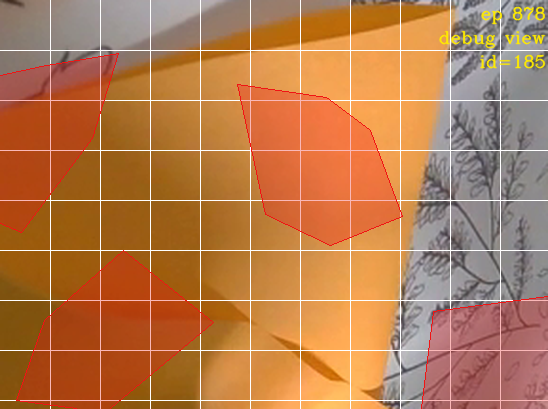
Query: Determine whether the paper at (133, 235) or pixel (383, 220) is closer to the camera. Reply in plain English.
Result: That would be the paper at (133, 235).
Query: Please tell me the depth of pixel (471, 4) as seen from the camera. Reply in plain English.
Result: 109 mm, roughly.
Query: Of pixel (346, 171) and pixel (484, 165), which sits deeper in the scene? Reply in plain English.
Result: My answer is pixel (484, 165).
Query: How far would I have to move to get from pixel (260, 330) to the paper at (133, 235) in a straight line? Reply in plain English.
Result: Approximately 29 mm.
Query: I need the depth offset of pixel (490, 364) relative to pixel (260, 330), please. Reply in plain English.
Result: 71 mm farther.
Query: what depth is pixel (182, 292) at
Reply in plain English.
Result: Roughly 88 mm from the viewpoint.
